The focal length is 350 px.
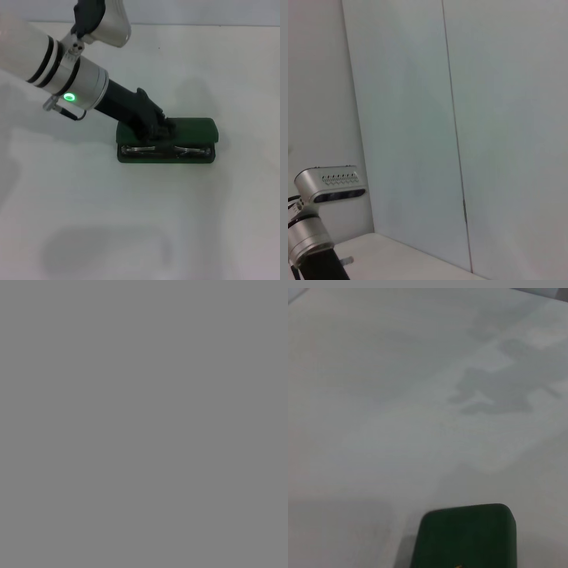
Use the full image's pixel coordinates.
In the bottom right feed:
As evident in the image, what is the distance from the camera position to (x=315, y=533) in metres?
0.261

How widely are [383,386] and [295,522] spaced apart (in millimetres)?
187

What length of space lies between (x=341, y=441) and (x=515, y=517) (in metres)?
0.169

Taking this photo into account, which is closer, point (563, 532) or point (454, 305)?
point (563, 532)

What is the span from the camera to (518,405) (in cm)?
41.8

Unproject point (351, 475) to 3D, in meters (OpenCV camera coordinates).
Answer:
(-0.066, 0.041, 0.304)

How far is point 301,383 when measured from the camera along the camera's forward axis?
1.249 feet

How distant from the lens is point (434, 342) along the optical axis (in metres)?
0.491

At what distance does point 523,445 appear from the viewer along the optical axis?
0.370 meters

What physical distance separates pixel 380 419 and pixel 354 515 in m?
0.114

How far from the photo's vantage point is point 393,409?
1.232ft

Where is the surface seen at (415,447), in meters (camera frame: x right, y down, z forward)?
(-0.012, 0.018, 0.342)

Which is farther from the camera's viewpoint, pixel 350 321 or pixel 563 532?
pixel 350 321

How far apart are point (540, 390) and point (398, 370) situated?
6.97 inches

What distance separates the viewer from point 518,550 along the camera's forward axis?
0.281 m

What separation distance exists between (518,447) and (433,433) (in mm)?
88

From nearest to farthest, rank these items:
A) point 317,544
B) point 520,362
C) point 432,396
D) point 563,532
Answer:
point 317,544 → point 563,532 → point 432,396 → point 520,362

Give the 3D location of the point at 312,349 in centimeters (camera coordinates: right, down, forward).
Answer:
(-13.9, -9.5, 42.9)

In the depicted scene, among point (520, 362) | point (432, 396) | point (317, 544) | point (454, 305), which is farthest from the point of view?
point (454, 305)

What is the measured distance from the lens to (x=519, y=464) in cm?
35.0

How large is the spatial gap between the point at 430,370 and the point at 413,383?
0.122ft

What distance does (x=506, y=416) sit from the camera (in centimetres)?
39.9
